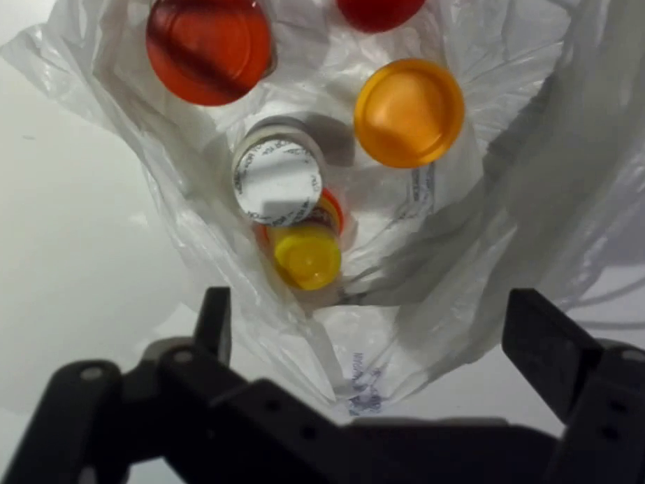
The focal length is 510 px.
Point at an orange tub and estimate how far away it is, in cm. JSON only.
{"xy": [409, 113], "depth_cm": 24.2}
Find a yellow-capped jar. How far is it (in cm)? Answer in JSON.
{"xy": [307, 259], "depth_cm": 28.0}
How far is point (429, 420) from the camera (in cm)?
42.8
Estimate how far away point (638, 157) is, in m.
0.238
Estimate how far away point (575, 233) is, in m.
0.250
